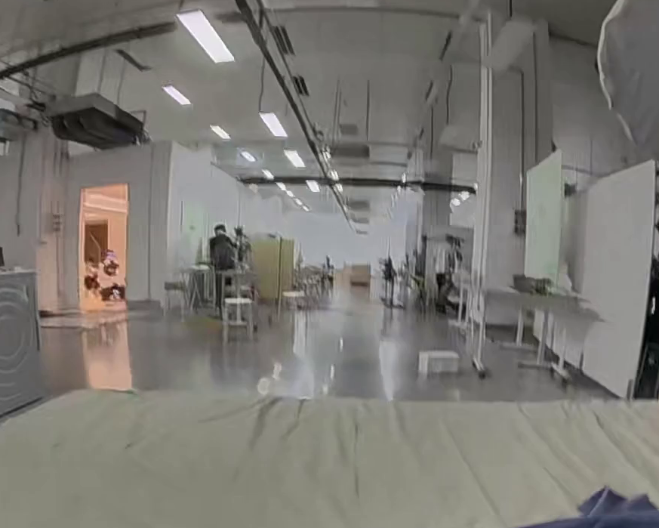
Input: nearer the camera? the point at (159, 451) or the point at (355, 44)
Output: the point at (159, 451)
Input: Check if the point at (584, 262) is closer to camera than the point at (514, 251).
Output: yes
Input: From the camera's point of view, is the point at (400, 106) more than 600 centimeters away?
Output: yes
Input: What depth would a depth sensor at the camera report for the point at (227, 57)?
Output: ~499 centimeters
